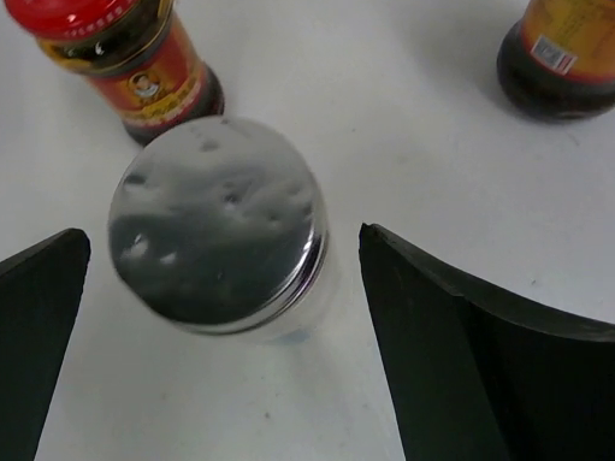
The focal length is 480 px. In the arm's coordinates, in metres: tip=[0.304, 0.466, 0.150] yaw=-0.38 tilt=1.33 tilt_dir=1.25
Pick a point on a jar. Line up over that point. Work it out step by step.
Jar: pixel (219, 222)
Where the gripper would land: (222, 237)
Gap right in the image: about 0.005 m
Gap up in the image: about -0.005 m (as if seen from straight overhead; perspective puts the point's pixel above the landing spot)
Image right, in the arm's axes = (cos(yaw), sin(yaw)) = (cos(-0.38), sin(-0.38)) = (0.929, -0.371)
Image up, in the arm's axes = (-sin(yaw), cos(yaw)) = (0.371, 0.929)
Move = gap right * image right + gap up * image up = 0.005 * (0.929, -0.371) + (-0.005) * (0.371, 0.929) = (0.003, -0.007) m
Goal = tip + move = (0.304, 0.466) + (0.003, -0.007) = (0.307, 0.459) m
Distance to move = sqrt(0.003^2 + (-0.007)^2) = 0.008 m
Already lined up (within 0.02 m)? 0.008 < 0.02, so yes
